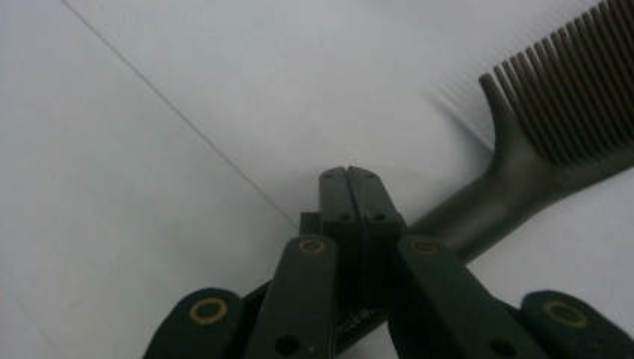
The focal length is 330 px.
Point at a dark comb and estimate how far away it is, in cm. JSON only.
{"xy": [562, 109], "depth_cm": 8.7}
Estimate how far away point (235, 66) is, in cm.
11.9
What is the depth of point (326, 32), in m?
0.116
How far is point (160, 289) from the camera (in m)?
0.115
